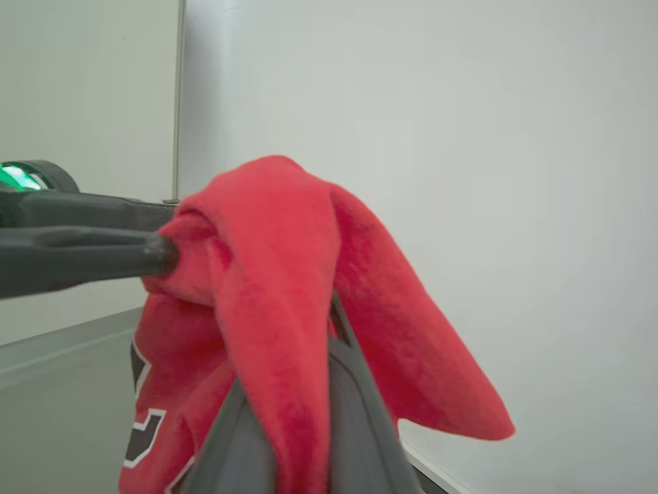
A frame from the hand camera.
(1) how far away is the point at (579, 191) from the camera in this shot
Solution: ~44.3 cm
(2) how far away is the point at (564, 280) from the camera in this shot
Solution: ~46.2 cm
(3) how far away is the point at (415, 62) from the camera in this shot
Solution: ~57.0 cm
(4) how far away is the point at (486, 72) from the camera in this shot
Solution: ~50.6 cm
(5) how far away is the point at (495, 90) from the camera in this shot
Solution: ~50.0 cm
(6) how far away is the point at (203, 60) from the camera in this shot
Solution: ~76.0 cm
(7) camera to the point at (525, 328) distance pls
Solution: ~50.0 cm
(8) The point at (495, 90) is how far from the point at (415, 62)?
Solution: ~14.3 cm
